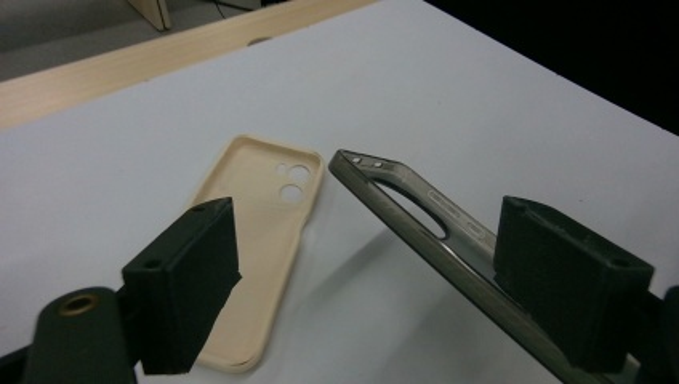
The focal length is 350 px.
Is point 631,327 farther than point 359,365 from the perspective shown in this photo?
No

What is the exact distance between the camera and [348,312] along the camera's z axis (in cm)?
22.2

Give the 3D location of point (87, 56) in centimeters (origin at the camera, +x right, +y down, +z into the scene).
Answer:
(-99.6, -53.6, 136.1)

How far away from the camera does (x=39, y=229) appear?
228 millimetres

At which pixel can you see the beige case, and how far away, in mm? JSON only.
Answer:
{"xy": [261, 240], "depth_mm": 244}

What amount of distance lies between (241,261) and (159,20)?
163.7 cm

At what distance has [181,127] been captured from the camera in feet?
0.984

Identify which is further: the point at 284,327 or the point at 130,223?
the point at 130,223

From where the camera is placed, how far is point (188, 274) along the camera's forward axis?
70mm

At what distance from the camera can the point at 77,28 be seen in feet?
4.801

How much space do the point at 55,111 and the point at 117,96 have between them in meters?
0.065

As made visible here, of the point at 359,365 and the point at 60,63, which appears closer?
the point at 359,365

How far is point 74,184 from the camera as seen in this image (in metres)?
0.252

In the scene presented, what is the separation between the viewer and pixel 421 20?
1.543 ft

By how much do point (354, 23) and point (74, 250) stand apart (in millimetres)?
387

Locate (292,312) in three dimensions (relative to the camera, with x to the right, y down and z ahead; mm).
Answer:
(-30, 76, 218)

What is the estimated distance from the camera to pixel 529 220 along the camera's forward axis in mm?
85

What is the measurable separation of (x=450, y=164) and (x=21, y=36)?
6.038ft
